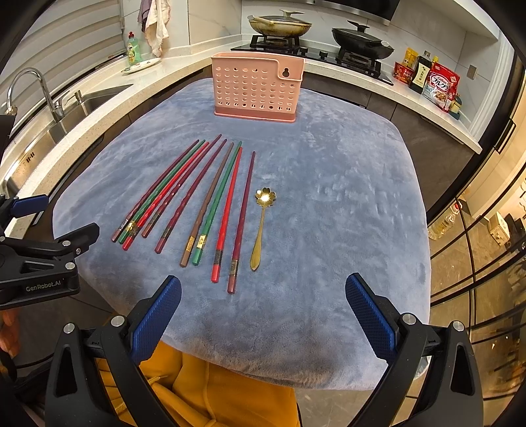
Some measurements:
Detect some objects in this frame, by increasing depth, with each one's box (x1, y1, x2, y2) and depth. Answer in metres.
1. red chopstick: [227, 151, 256, 294], 0.220 m
2. red chopstick: [211, 147, 242, 283], 0.228 m
3. brown chopstick: [180, 142, 234, 267], 0.230 m
4. green chopstick: [192, 141, 242, 266], 0.237 m
5. red chopstick: [155, 139, 227, 254], 0.237 m
6. red chopstick: [122, 142, 210, 250], 0.239 m
7. green chopstick: [118, 140, 205, 244], 0.247 m
8. red chopstick: [141, 141, 217, 238], 0.270 m
9. gold flower spoon: [250, 188, 276, 271], 0.294 m
10. pink plastic basket: [212, 52, 304, 123], 0.345 m

